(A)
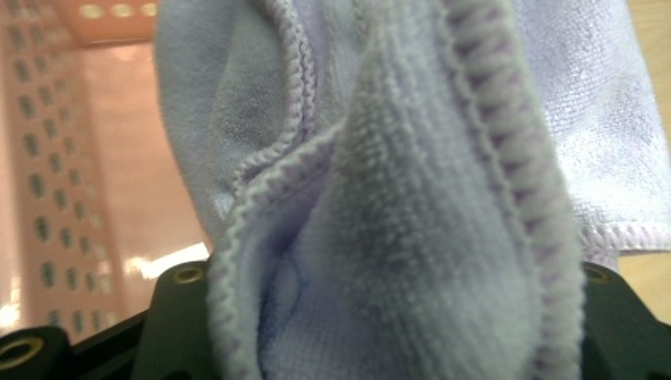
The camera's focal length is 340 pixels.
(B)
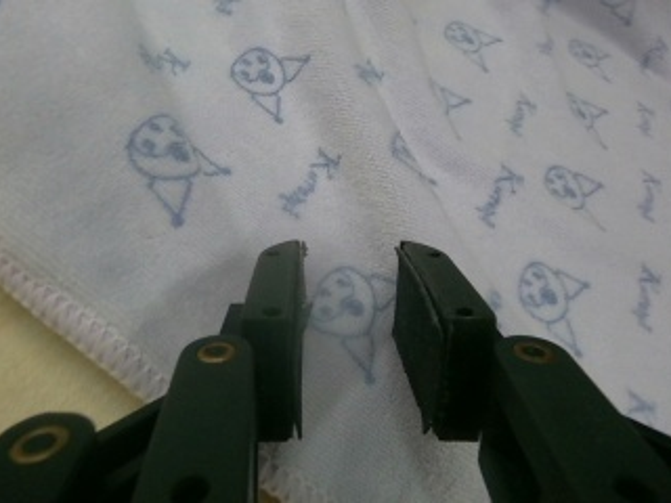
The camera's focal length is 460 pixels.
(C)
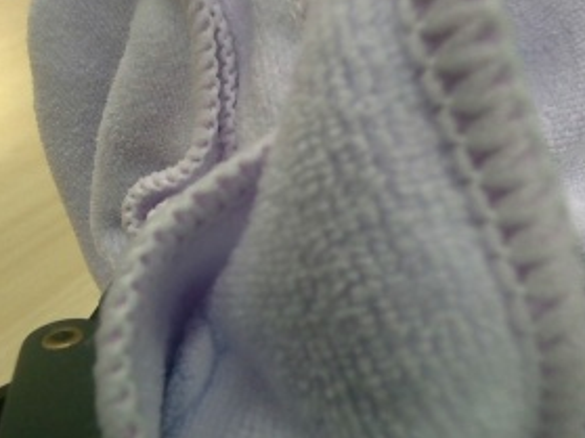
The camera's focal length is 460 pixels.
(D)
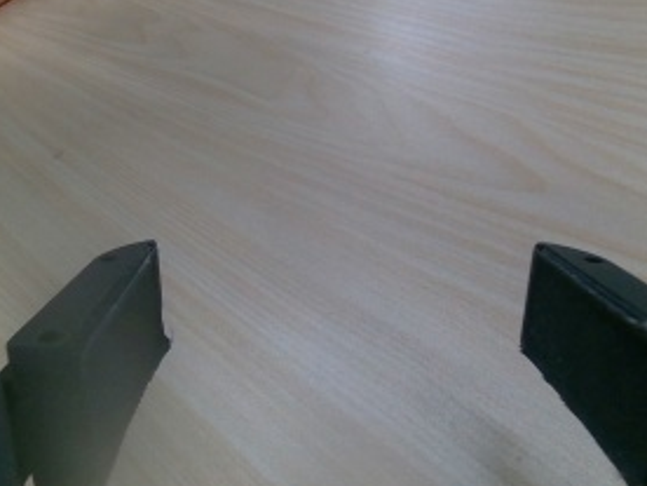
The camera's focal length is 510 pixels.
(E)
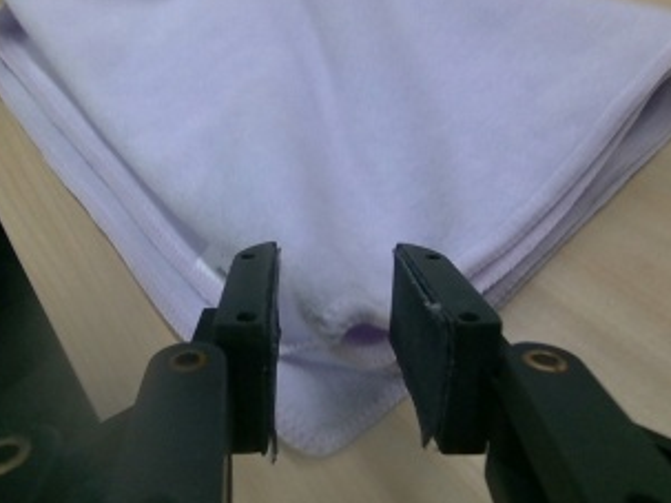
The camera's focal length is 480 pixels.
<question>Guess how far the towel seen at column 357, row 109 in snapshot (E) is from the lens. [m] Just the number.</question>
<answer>0.183</answer>
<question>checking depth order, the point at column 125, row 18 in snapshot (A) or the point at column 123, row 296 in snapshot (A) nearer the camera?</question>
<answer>point at column 123, row 296 in snapshot (A)</answer>
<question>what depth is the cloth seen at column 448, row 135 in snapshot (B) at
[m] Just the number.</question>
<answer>0.173</answer>
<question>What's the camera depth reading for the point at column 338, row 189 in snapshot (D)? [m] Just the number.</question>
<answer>0.202</answer>
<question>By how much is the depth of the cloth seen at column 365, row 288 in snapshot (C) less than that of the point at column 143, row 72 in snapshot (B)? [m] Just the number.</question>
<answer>0.060</answer>
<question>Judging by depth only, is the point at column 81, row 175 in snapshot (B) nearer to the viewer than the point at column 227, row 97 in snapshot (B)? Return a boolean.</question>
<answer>True</answer>
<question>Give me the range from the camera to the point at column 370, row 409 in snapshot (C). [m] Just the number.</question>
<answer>0.058</answer>
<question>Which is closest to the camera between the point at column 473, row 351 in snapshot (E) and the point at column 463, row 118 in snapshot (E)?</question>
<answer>point at column 473, row 351 in snapshot (E)</answer>
